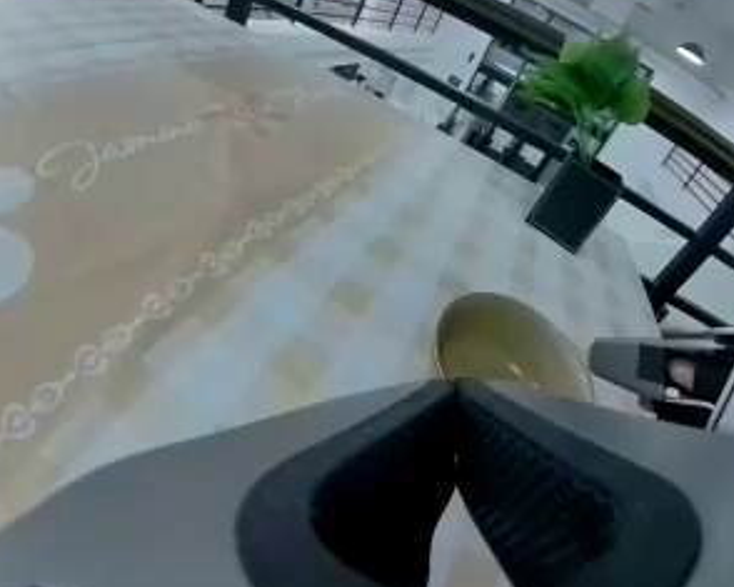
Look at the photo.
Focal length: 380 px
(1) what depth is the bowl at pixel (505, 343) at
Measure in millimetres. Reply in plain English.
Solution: The bowl at pixel (505, 343) appears at a camera distance of 280 millimetres.
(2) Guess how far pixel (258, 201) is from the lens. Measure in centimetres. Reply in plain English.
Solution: The camera is separated from pixel (258, 201) by 33.8 centimetres.
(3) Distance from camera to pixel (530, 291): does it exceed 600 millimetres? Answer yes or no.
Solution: No
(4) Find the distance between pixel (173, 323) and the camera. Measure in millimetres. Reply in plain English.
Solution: Pixel (173, 323) has a depth from the camera of 238 millimetres.
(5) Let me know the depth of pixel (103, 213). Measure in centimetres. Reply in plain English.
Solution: Relative to the camera, pixel (103, 213) sits at a depth of 26.6 centimetres.
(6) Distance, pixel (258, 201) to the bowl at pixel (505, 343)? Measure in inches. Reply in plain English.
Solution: The distance of pixel (258, 201) from the bowl at pixel (505, 343) is about 9.5 inches.
